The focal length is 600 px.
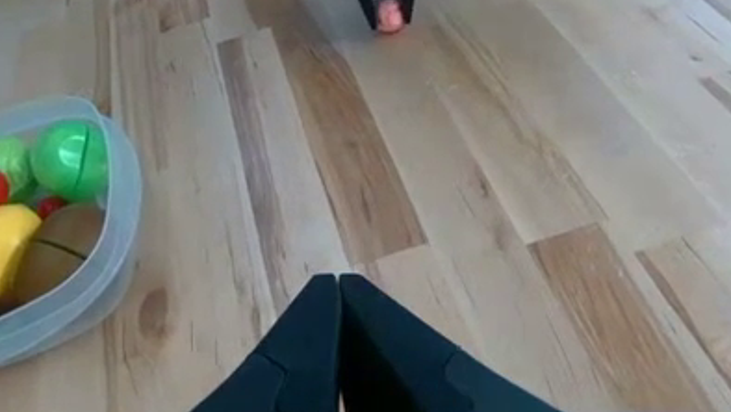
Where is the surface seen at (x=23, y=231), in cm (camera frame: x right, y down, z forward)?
(-18.6, 1.4, 30.6)

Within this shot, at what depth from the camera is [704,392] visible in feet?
0.884

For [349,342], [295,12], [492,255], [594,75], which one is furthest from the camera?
[295,12]

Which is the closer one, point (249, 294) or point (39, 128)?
point (249, 294)

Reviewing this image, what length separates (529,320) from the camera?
29.6 cm

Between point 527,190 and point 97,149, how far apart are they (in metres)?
0.247

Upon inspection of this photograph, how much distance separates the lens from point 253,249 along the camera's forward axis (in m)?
0.338

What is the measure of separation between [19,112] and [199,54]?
14.7cm

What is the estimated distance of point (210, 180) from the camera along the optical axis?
1.231 feet

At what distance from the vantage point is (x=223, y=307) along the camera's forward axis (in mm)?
317

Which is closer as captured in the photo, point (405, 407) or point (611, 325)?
point (405, 407)

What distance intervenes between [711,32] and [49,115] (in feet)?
1.367

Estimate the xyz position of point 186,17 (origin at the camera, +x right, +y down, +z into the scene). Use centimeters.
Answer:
(-15.2, -16.0, 49.4)

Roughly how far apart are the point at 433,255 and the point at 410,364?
253 mm

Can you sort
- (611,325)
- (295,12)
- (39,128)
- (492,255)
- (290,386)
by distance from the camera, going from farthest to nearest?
(295,12) > (39,128) > (492,255) > (611,325) > (290,386)

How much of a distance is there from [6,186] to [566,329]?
1.009 ft

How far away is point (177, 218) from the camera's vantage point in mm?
360

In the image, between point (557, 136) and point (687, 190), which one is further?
point (557, 136)

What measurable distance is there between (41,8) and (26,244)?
34.8 centimetres

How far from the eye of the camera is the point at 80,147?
339 mm

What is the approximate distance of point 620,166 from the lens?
0.345m

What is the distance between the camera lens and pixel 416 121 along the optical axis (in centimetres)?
38.4

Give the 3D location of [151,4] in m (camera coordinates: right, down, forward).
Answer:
(-0.191, -0.180, 0.515)
